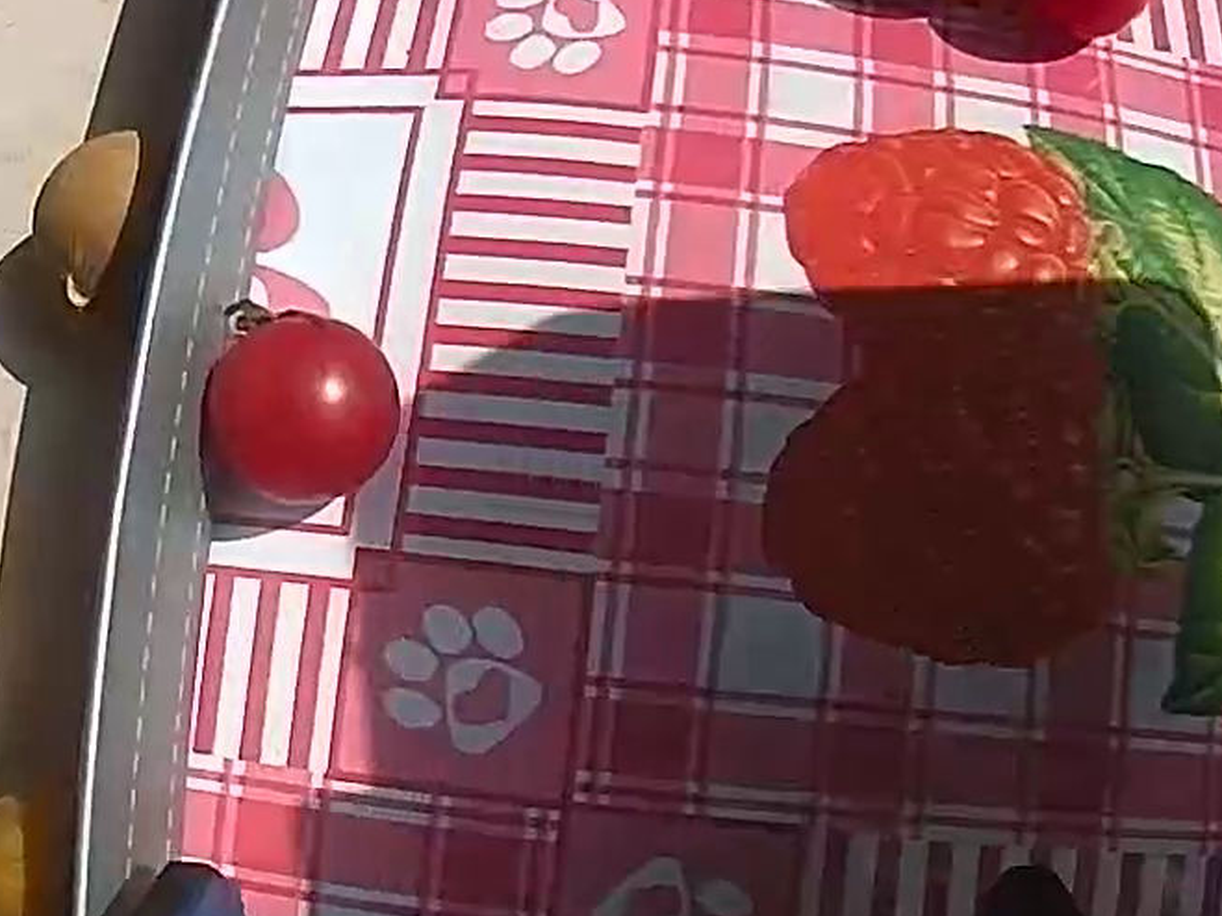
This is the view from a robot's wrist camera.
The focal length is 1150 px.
**Question:** If a hand at the photo's centre reaches for the red cherry tomato at (x=301, y=408), does it go right or left?
**Answer:** left

**Question:** Where should a robot be, left or right of the red cherry tomato at (x=301, y=408), to pull it away from the side edge of the picture it's nearest?
**Answer:** right

